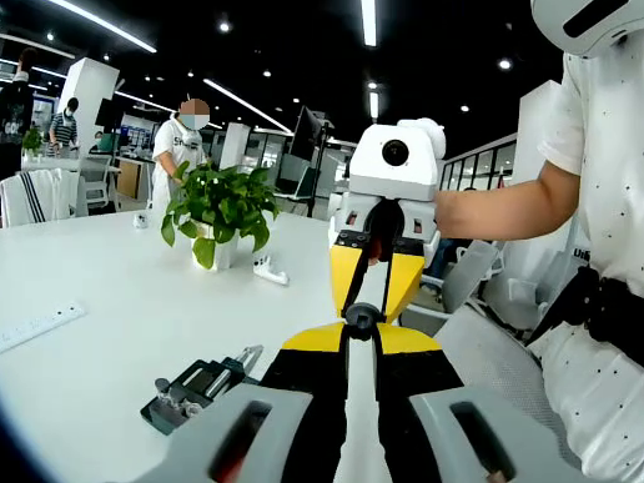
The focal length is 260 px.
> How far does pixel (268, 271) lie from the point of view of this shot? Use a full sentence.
Pixel (268, 271) appears at a camera distance of 68.5 centimetres.
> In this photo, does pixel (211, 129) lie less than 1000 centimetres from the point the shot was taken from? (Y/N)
Y
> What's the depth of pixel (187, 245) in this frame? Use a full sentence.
Pixel (187, 245) lies at roughly 77.9 centimetres from the camera.
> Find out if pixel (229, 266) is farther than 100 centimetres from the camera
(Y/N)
N
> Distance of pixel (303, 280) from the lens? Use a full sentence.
Pixel (303, 280) sits 76.7 centimetres from the camera.
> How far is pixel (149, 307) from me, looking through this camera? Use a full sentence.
In camera coordinates, pixel (149, 307) has a depth of 42.6 centimetres.
